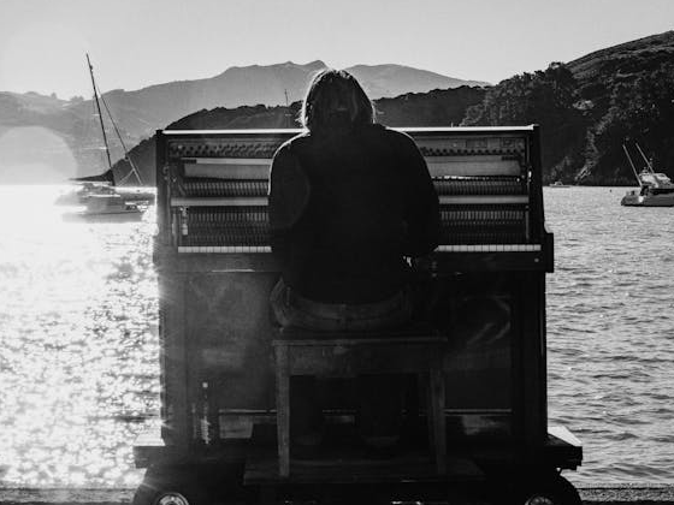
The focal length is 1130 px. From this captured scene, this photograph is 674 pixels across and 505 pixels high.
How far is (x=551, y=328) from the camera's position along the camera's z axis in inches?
1355

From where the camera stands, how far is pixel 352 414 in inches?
259

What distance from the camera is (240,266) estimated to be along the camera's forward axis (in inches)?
246

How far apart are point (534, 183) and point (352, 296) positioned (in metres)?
1.35

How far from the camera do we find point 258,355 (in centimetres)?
655

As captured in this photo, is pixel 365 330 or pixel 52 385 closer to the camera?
pixel 365 330

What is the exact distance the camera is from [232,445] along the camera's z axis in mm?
6546

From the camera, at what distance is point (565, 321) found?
36.2 m

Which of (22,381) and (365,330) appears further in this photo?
(22,381)

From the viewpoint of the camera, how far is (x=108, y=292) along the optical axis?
177 ft

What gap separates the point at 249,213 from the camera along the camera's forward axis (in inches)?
250

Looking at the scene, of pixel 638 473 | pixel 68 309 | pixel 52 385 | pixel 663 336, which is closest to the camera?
pixel 638 473

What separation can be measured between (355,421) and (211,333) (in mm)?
1093

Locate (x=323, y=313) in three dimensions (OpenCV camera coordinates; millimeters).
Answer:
(-69, 303, 5642)

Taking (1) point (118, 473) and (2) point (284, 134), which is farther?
(1) point (118, 473)

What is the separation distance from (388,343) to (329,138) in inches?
41.7

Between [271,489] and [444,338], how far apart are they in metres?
1.14

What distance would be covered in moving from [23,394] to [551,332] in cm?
1578

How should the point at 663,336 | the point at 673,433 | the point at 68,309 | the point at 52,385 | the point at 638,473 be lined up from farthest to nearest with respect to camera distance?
the point at 68,309 → the point at 663,336 → the point at 52,385 → the point at 673,433 → the point at 638,473

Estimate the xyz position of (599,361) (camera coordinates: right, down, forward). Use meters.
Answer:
(6.38, 2.64, 27.53)

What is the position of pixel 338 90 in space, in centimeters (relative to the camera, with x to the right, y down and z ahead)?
(1, -81, 562)

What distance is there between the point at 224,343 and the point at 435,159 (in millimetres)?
1605

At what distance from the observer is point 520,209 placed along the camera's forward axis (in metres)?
6.36
